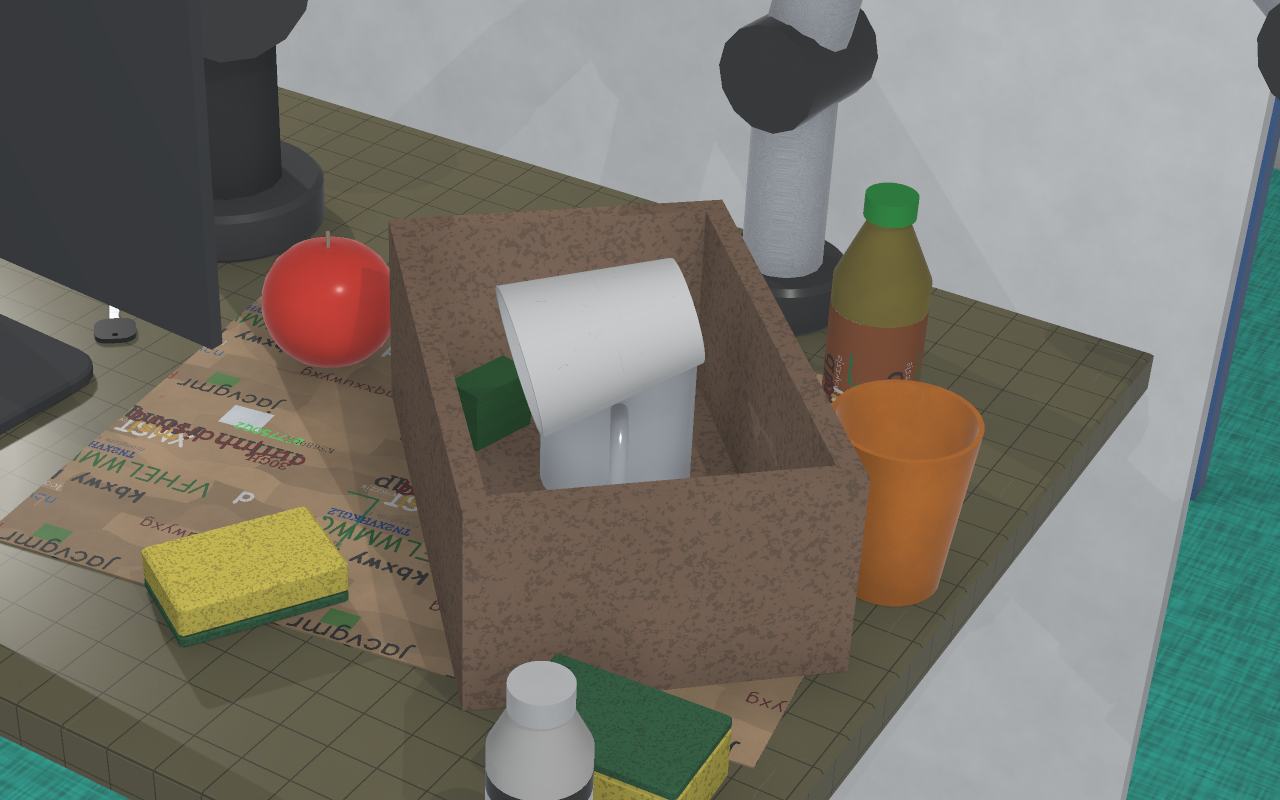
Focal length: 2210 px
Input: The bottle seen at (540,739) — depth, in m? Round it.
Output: Approximately 0.9 m
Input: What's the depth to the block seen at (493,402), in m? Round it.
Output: Approximately 1.3 m
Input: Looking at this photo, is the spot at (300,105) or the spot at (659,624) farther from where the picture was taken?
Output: The spot at (300,105)
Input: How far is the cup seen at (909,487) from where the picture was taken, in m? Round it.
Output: Approximately 1.1 m
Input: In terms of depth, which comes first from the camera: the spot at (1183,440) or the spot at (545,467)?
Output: The spot at (545,467)
